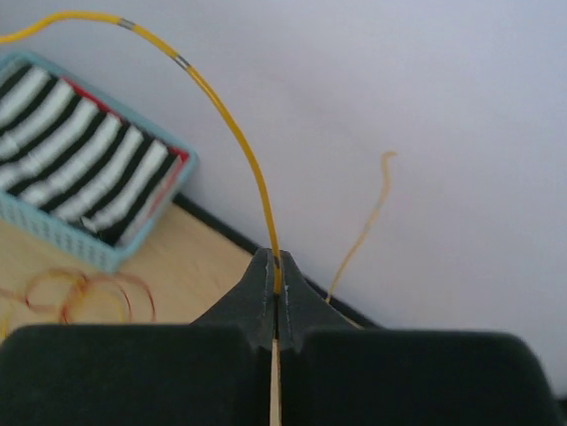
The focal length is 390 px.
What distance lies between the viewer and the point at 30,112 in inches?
20.44

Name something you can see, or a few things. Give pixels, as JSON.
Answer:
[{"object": "yellow wire", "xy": [229, 117]}, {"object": "thin orange strand", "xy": [371, 218]}]

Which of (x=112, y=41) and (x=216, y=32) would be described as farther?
(x=112, y=41)

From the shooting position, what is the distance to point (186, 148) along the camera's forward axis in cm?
58.0

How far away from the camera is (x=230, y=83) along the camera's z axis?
48.5cm

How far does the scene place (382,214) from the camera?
1.755 feet

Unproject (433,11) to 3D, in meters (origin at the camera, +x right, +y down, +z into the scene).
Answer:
(0.137, -0.184, 0.353)

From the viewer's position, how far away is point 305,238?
62.5 cm

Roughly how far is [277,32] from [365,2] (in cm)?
9.9

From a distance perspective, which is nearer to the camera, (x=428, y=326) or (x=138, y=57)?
(x=138, y=57)

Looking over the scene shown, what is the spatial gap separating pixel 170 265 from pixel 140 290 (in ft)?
0.183

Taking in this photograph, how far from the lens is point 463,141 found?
424 millimetres

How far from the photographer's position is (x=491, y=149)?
41.9 centimetres

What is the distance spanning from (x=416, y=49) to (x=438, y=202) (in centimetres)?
19.3

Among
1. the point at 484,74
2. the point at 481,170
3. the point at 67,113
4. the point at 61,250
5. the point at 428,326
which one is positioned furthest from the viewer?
the point at 428,326

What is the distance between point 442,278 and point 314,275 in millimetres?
209

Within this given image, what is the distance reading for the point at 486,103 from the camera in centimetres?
38.9

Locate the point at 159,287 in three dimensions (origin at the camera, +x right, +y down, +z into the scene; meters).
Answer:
(-0.171, 0.102, 0.539)
